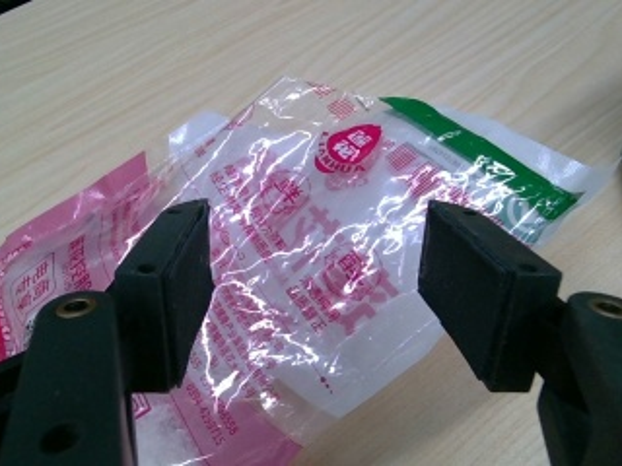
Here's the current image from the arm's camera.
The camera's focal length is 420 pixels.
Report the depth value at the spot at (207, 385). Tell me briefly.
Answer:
The camera is 5.5 inches from the spot at (207, 385).
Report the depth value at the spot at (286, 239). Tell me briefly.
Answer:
The camera is 6.0 inches from the spot at (286, 239).
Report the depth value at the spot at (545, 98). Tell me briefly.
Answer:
The camera is 9.0 inches from the spot at (545, 98).
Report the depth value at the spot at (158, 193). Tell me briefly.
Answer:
The camera is 6.7 inches from the spot at (158, 193).
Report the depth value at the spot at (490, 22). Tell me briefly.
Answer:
The camera is 10.5 inches from the spot at (490, 22).
